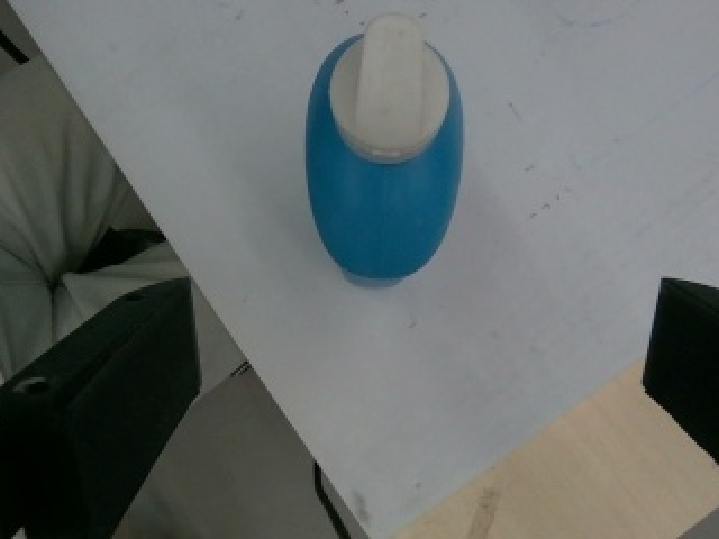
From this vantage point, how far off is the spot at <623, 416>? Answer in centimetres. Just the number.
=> 32.4
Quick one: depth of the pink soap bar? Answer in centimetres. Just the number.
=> No pink soap bar in this image
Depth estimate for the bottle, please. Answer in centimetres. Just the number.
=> 14.4
